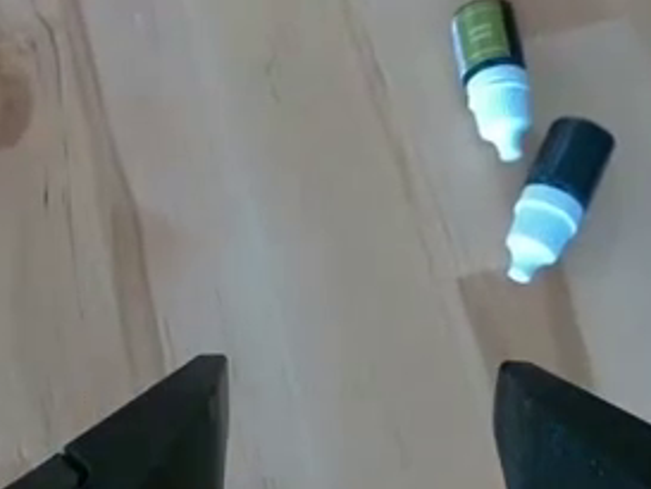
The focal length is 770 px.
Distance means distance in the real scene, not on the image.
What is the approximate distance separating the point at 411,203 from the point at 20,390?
0.121 metres

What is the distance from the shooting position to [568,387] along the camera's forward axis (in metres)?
0.097

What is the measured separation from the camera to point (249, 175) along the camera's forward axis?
230 mm

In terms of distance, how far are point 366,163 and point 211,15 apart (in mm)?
71

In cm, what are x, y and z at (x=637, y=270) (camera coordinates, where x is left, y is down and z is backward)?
(-8.9, 0.8, -22.2)

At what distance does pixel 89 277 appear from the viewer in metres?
0.218

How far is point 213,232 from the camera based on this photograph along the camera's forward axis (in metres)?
0.223

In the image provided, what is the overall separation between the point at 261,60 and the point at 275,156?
1.33 inches

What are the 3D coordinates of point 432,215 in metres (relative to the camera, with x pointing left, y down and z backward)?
(-0.031, -0.008, -0.227)

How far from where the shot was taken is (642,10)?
0.830 ft

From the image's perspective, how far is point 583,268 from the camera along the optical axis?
222 millimetres

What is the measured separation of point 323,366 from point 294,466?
28 millimetres

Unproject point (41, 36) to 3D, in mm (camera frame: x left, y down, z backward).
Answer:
(91, -66, -245)

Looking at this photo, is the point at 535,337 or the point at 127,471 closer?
the point at 127,471

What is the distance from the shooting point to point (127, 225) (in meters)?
0.223

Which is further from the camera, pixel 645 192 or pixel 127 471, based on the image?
pixel 645 192

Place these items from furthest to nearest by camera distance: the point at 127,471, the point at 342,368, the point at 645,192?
the point at 645,192 → the point at 342,368 → the point at 127,471

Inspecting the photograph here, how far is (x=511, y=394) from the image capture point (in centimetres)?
10.1

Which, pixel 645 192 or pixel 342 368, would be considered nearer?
pixel 342 368

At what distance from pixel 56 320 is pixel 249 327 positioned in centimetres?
5.4

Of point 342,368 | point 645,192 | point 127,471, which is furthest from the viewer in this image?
point 645,192

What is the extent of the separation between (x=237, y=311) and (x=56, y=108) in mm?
87

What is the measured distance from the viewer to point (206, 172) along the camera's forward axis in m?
0.230
